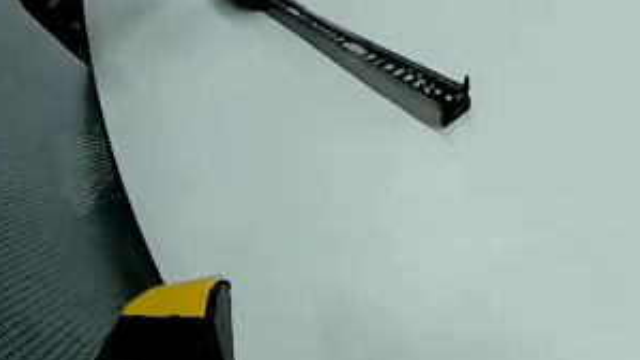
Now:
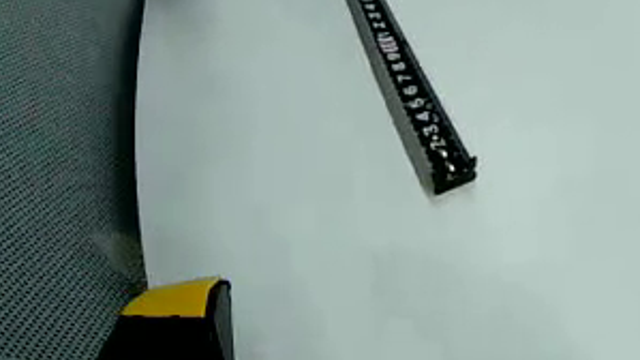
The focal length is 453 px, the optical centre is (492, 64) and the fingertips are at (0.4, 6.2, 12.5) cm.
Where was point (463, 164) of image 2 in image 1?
[457, 92]
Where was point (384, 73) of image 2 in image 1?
[360, 67]
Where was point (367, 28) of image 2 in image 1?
[330, 45]
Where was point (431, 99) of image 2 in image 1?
[408, 65]
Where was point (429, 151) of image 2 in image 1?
[427, 94]
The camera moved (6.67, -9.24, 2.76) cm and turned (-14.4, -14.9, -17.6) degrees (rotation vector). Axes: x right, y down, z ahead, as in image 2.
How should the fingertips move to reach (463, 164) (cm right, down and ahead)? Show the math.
In image 1: (457, 92)
Lens distortion: small
With the camera's turn undone = (457, 92) rotated by (14.4, 14.9, 17.6) degrees = (586, -16)
Parallax in y = -16 - 164 = -180 px
Pixels from centre = -16 - 64 = -80 px
Depth = (focal length × move down - pixels from centre × move ahead) / parallax = (453 × (-9.24) - (-80) × 2.76) / (-180) = (-4185.72 - (-220.8)) / (-180) = -3964.92 / (-180) = 22.0 cm
Right of the camera = (x - centre x) × depth / focal length = (463 - 492) × 22.0 / 453 = -1.4 cm
Down from the camera = (y - centre y) × depth / focal length = (164 - 64) × 22.0 / 453 = 4.9 cm
From the fingertips = (right, down, depth) - fingertips = (-1.4, 4.9, 22.0) - (0.4, 6.2, 12.5) = (-1.8, -1.3, 9.5) cm
Is that point where the fingertips would close? no
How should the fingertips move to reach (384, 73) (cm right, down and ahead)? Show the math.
In image 1: (360, 67)
Lens distortion: small
With the camera's turn undone = (360, 67) rotated by (14.4, 14.9, 17.6) degrees = (500, -68)
Parallax in y = -68 - 73 = -141 px
Pixels from centre = -68 - 64 = -132 px
Depth = (focal length × move down - pixels from centre × move ahead) / parallax = (453 × (-9.24) - (-132) × 2.76) / (-141) = (-4185.72 - (-364.32)) / (-141) = -3821.4 / (-141) = 27.1 cm
Right of the camera = (x - centre x) × depth / focal length = (384 - 492) × 27.1 / 453 = -6.5 cm
Down from the camera = (y - centre y) × depth / focal length = (73 - 64) × 27.1 / 453 = 0.5 cm
From the fingertips = (right, down, depth) - fingertips = (-6.5, 0.5, 27.1) - (0.4, 6.2, 12.5) = (-6.9, -5.7, 14.6) cm
Is that point where the fingertips would close? no
